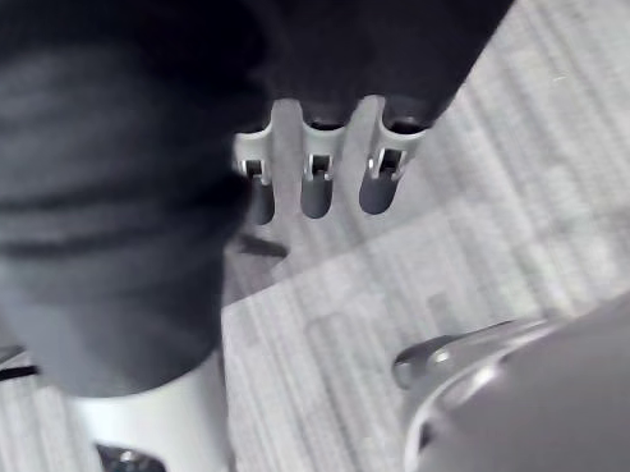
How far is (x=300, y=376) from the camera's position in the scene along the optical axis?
68.7 centimetres

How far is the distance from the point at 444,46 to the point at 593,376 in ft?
0.330

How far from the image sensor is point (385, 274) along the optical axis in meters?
0.661

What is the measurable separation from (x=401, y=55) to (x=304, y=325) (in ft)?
2.126

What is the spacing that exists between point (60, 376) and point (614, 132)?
0.719m

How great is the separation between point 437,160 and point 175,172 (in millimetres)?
658

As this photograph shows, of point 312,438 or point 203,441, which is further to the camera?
point 312,438

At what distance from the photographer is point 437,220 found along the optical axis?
2.115 ft

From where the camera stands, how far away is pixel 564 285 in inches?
22.35

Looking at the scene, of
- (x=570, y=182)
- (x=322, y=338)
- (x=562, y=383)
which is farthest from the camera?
(x=322, y=338)

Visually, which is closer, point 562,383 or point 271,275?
point 562,383

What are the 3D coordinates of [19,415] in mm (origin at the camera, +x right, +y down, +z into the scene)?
(-779, 471, 942)

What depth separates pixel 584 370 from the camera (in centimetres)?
11.6

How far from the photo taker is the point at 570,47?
2.044ft

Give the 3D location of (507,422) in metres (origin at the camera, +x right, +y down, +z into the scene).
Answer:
(0.061, 0.059, 0.122)

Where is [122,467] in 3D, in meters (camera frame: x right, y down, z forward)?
(-0.031, 0.037, 0.057)

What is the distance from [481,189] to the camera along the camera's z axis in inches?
24.79

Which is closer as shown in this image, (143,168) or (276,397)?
(143,168)

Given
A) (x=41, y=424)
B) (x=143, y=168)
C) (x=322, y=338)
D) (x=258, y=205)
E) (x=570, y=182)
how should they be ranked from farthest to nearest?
(x=41, y=424) → (x=322, y=338) → (x=570, y=182) → (x=258, y=205) → (x=143, y=168)

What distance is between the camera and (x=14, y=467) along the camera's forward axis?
925 mm

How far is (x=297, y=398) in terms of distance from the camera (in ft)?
2.244

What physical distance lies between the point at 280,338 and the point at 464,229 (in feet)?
1.222

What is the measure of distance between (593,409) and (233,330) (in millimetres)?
708
